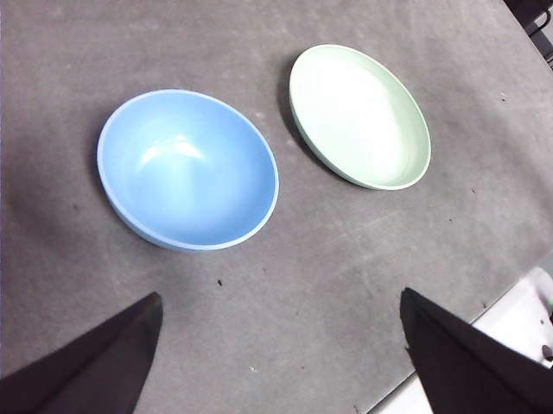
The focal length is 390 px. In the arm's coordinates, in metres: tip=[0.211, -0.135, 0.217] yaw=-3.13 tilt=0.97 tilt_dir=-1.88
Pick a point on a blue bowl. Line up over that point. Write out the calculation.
Blue bowl: at (188, 176)
Spot straight below the gripper: (169, 381)
Gap right in the image ≈ -0.010 m, ignoring height (the point only appears right of the landing spot because of the viewpoint)
Gap up in the image ≈ 0.162 m
Image right, in the arm's axes = (cos(yaw), sin(yaw)) = (cos(-3.13), sin(-3.13)) = (-1.000, -0.012)
Image up, in the arm's axes = (-sin(yaw), cos(yaw)) = (0.012, -1.000)
Move = gap right × image right + gap up × image up = -0.010 × (-1.000, -0.012) + 0.162 × (0.012, -1.000) = (0.012, -0.162) m
New position = tip + move = (0.211, -0.135) + (0.012, -0.162) = (0.223, -0.297) m
Length of the move = √(0.012² + (-0.162)²) = 0.162 m
Lined up already (within 0.02 m)? 0.162 ≥ 0.02, so no
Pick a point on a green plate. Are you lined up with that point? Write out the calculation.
Green plate: at (359, 120)
Spot straight below the gripper: (169, 381)
Gap right in the image ≈ 0.189 m
Gap up in the image ≈ 0.306 m
Image right, in the arm's axes = (cos(yaw), sin(yaw)) = (cos(-3.13), sin(-3.13)) = (-1.000, -0.012)
Image up, in the arm's axes = (-sin(yaw), cos(yaw)) = (0.012, -1.000)
Move = gap right × image right + gap up × image up = 0.189 × (-1.000, -0.012) + 0.306 × (0.012, -1.000) = (-0.185, -0.308) m
New position = tip + move = (0.211, -0.135) + (-0.185, -0.308) = (0.026, -0.443) m
Length of the move = √((-0.185)² + (-0.308)²) = 0.359 m
Lined up (within 0.02 m)? 0.359 ≥ 0.02, so no
